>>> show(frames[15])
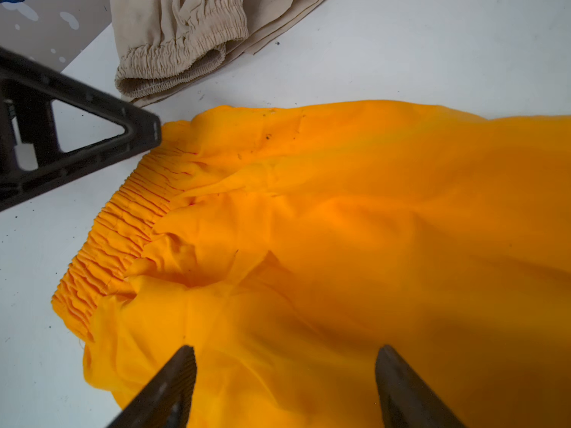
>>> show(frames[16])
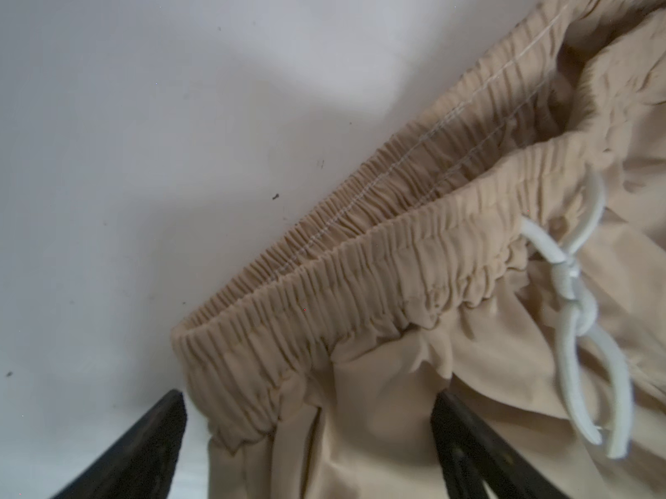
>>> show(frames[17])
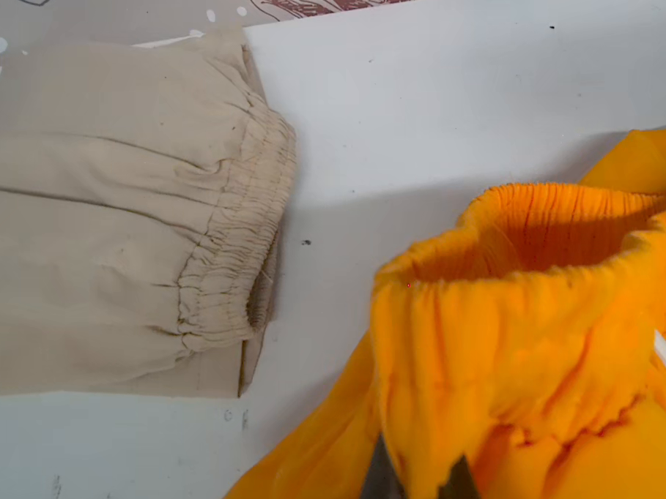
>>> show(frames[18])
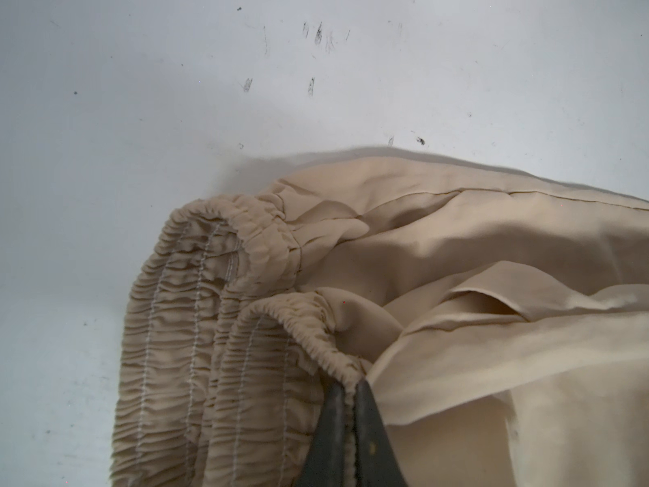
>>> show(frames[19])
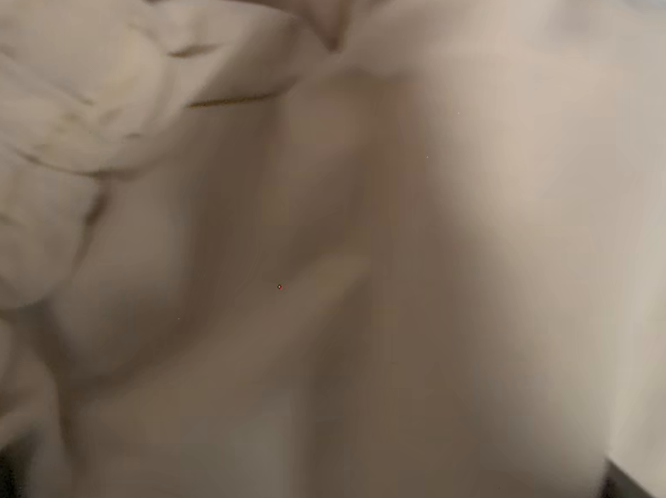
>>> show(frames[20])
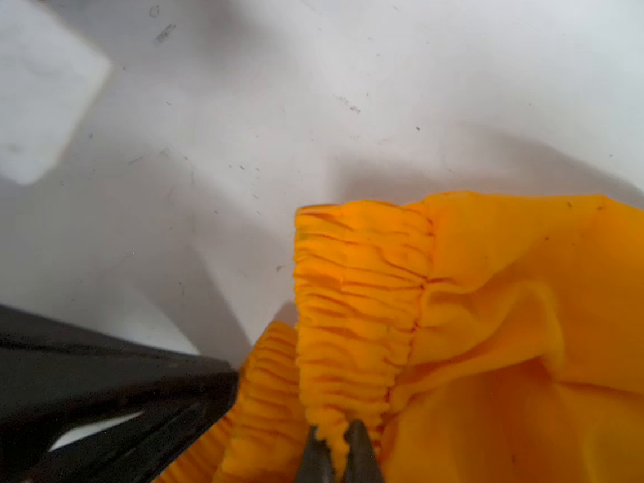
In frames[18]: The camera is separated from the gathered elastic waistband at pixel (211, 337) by 14 cm.
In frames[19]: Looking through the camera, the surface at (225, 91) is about 11 cm away.
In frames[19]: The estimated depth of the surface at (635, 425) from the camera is 13 cm.
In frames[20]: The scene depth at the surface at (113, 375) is 10 cm.
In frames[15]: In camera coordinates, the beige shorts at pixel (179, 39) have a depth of 29 cm.
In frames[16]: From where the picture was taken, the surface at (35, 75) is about 8 cm away.
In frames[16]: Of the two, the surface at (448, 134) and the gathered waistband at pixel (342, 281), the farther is the surface at (448, 134).
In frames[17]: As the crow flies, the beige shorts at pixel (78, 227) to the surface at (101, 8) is 29 cm.
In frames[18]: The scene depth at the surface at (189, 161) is 16 cm.
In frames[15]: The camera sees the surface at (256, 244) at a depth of 18 cm.
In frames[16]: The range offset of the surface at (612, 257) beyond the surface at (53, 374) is 5 cm.
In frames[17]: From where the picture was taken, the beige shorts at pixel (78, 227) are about 32 cm away.
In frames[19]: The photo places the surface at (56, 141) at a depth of 9 cm.
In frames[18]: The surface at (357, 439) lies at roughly 7 cm from the camera.
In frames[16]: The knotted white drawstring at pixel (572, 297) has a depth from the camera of 10 cm.
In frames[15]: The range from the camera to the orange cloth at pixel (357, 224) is 18 cm.
